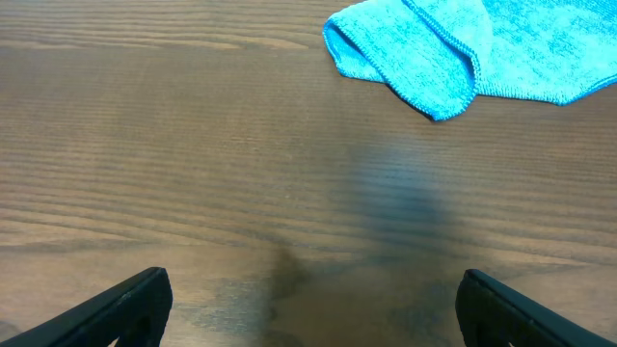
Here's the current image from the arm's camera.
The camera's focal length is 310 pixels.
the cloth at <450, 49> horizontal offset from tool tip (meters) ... 0.109 to the right
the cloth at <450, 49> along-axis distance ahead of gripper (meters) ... 0.190
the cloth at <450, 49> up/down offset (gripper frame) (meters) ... 0.053 up
